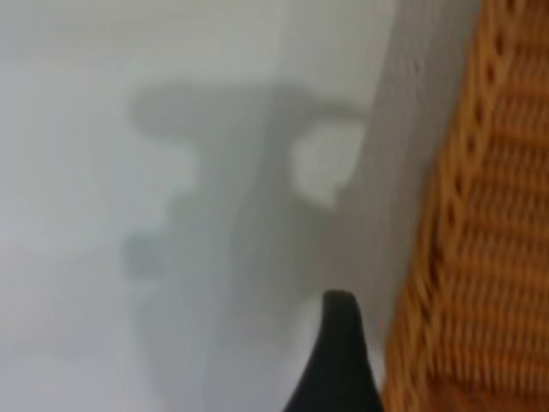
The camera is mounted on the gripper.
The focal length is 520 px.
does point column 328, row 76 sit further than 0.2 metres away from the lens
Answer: yep
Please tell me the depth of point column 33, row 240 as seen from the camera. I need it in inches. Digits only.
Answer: 11.1
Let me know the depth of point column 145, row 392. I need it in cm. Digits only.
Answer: 29.4
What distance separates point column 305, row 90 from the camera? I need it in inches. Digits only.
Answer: 11.3
